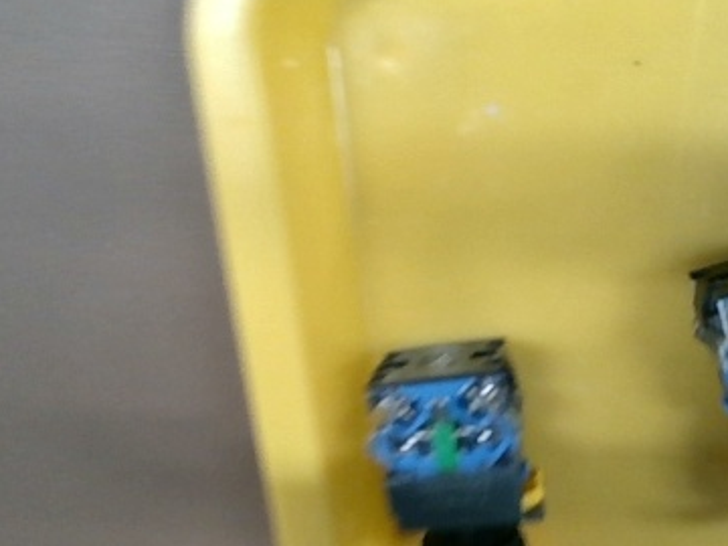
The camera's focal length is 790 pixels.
Q1. Which has the lower depth value, the tray at column 611, row 122 or the surface at column 183, row 350? Answer in a sentence. Don't guess: give 'can't see it' if it isn't shown.
A1. Comparing how far the tray at column 611, row 122 and the surface at column 183, row 350 are from the camera, the nearer is the tray at column 611, row 122.

Q2. How far is the surface at column 263, row 447 from me, looking through this camera? Answer in a sentence.
A2. The camera's distance to the surface at column 263, row 447 comes out to 19.5cm.

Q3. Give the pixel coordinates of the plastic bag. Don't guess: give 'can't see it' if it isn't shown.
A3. can't see it

Q4. What's the camera's distance to the surface at column 714, row 437? Answer in a sentence.
A4. The camera depth at the surface at column 714, row 437 is 20.5cm.

